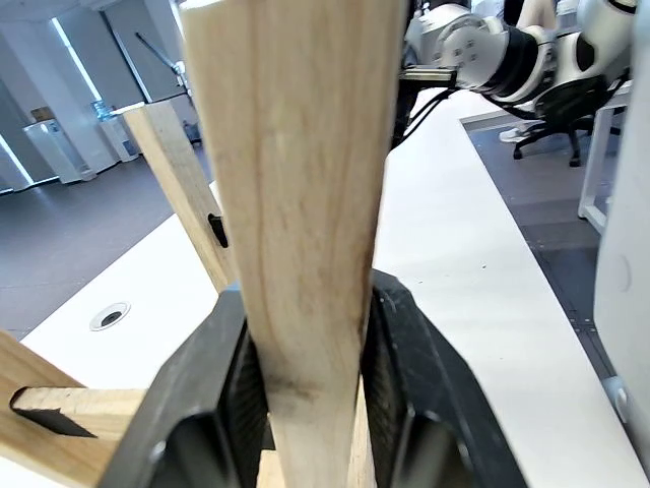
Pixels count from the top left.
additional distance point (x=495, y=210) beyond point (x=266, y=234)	0.370 m.
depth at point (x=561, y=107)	0.316 m.
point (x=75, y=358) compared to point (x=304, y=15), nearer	Point (x=304, y=15).
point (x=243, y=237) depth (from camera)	0.056 m.
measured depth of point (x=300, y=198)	0.053 m.
